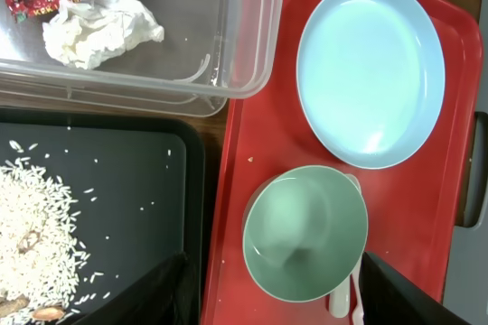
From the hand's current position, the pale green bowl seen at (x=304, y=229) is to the right.
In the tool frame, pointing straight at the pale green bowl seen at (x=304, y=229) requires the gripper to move down.
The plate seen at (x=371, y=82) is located 0.27 meters from the end effector's fingertips.
